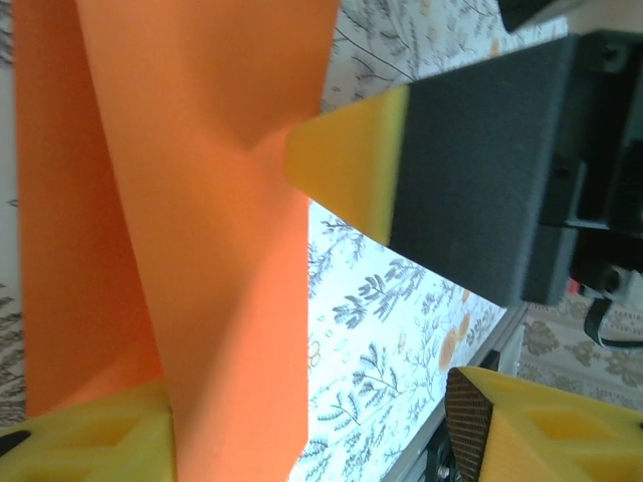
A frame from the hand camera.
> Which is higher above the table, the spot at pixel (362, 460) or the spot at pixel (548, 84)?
It's the spot at pixel (548, 84).
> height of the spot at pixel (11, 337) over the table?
Its height is 0.0 inches.
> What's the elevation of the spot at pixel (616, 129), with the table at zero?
Its height is 3.8 inches.
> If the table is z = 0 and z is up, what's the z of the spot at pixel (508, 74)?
Its height is 3.1 inches.
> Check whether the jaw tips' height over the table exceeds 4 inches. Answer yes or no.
no
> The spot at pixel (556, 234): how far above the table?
It's 3.6 inches up.
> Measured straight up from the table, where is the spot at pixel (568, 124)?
Its height is 3.5 inches.
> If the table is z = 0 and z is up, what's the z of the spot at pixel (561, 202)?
Its height is 3.5 inches.
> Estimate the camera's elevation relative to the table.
It's 4.0 inches up.
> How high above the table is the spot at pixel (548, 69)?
Its height is 3.3 inches.
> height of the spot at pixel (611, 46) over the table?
It's 3.7 inches up.
